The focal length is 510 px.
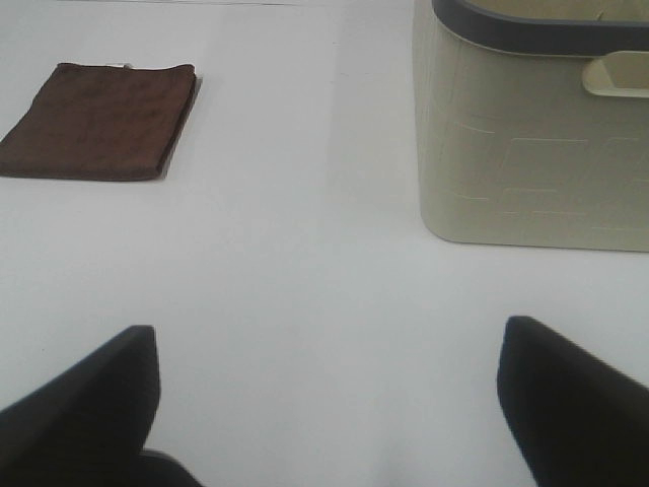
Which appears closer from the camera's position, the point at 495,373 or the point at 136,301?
the point at 495,373

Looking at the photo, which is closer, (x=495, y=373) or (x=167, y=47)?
(x=495, y=373)

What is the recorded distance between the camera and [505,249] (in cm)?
43.5

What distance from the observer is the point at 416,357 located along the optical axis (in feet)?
1.229

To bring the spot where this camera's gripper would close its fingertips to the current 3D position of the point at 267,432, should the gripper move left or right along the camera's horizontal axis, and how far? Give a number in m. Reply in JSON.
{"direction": "left", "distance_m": 0.039}

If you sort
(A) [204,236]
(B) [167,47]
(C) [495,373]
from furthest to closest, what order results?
(B) [167,47], (A) [204,236], (C) [495,373]

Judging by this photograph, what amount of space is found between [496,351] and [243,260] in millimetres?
213

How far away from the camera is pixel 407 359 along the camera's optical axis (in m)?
0.374

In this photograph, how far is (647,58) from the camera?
11.19 inches

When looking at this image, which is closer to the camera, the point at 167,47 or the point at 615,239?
the point at 615,239

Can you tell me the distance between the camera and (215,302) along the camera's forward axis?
1.334 feet

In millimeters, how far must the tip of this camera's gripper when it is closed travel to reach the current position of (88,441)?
52

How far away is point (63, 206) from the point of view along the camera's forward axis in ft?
1.550

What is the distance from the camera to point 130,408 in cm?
10.3

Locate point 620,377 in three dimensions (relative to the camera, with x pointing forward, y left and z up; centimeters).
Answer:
(9.0, -5.2, -2.7)

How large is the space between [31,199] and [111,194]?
7.2 centimetres

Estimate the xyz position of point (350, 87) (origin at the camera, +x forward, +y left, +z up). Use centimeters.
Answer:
(58.0, -2.9, 15.8)

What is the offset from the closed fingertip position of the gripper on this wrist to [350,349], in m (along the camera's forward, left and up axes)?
(0.259, -0.019, -0.061)

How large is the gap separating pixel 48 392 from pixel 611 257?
0.446 meters

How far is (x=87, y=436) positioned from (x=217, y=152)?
0.448 meters

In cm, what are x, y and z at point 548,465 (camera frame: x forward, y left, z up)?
(10.0, -4.4, -4.7)

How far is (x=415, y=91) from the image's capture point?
55.5cm

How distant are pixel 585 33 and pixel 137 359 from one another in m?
0.267

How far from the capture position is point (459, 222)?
1.357ft

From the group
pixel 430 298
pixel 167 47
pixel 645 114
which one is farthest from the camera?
pixel 167 47

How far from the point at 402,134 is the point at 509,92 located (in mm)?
229

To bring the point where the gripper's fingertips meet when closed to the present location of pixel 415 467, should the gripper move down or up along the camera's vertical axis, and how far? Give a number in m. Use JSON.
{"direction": "down", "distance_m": 0.123}
